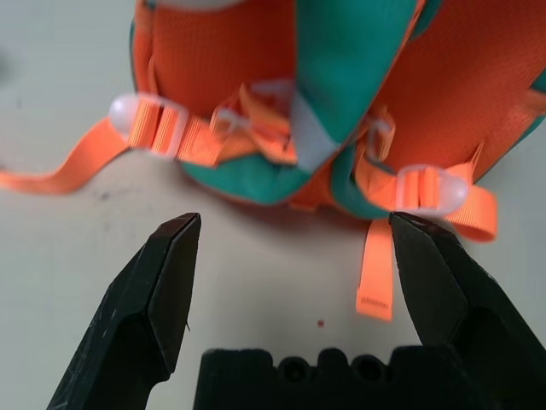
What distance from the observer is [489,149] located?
0.661 ft

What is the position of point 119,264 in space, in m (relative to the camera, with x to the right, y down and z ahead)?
(-0.094, 0.038, 0.211)

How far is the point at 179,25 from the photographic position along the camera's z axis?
0.154 m

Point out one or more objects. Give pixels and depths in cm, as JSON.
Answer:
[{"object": "orange back panel", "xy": [213, 59], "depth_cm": 16.4}]

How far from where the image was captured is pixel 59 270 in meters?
0.201

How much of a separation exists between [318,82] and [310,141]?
0.027m

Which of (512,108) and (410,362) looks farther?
(512,108)

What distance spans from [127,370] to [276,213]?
0.600ft

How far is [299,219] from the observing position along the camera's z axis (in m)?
0.253

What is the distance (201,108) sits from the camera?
18.8 cm

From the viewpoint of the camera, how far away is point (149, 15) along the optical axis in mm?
162

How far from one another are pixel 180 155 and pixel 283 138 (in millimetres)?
60

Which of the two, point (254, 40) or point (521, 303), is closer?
point (254, 40)

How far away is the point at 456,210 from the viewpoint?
0.199 metres

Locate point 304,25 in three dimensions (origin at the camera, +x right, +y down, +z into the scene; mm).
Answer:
(13, -62, 116)

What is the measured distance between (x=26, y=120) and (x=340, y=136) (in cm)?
23.9

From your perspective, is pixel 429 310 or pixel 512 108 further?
pixel 512 108

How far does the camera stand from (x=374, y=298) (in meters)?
0.230
